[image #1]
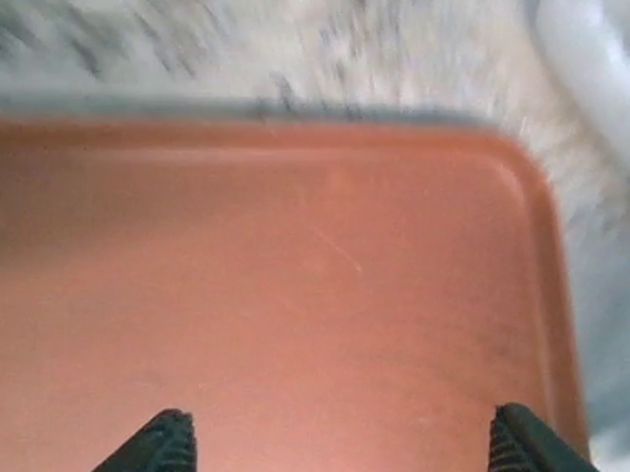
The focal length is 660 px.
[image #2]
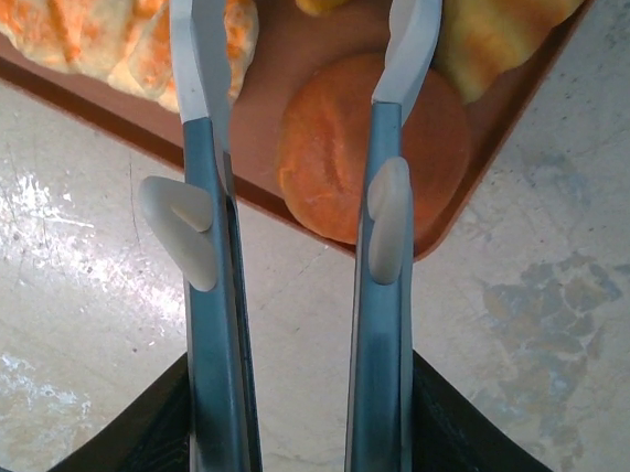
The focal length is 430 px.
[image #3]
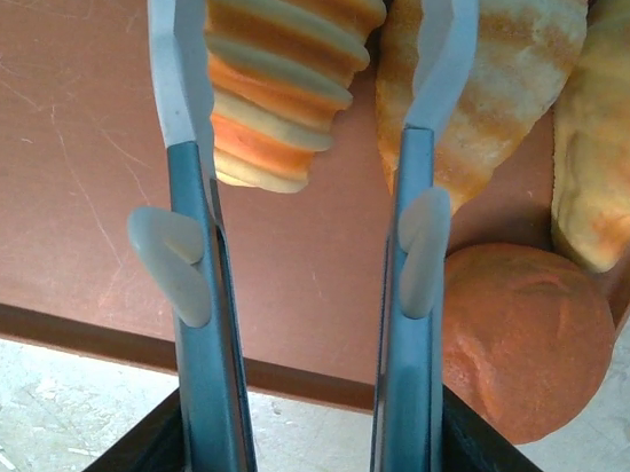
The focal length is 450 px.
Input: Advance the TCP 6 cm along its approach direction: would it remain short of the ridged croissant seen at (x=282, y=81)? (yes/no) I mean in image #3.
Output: yes
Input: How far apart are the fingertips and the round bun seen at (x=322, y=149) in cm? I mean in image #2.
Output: Something like 11.3 cm.
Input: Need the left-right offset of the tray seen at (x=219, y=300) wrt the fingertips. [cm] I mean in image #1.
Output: Looks like 3.8 cm left.
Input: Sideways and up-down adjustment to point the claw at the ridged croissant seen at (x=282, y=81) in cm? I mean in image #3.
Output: Correction is 0.9 cm left and 5.5 cm up.
